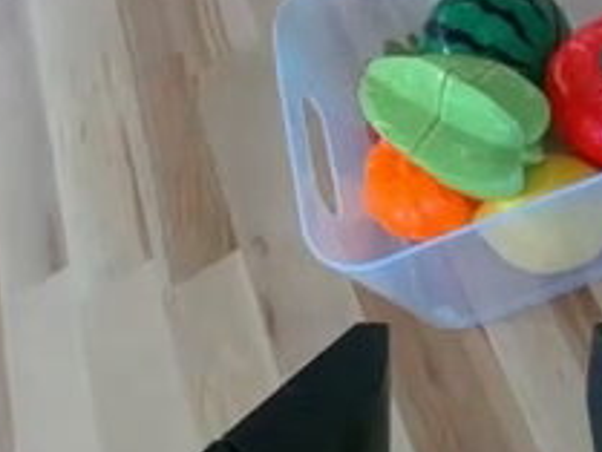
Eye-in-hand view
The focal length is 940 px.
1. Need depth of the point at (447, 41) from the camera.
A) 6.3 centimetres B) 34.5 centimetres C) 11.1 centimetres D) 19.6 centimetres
B) 34.5 centimetres
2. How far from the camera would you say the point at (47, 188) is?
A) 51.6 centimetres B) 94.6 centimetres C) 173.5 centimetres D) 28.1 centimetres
A) 51.6 centimetres
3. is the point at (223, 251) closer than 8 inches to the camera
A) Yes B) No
B) No
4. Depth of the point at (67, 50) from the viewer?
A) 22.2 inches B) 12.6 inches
A) 22.2 inches
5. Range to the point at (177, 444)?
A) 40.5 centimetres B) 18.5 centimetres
A) 40.5 centimetres
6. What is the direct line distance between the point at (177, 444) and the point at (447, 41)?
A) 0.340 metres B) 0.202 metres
B) 0.202 metres
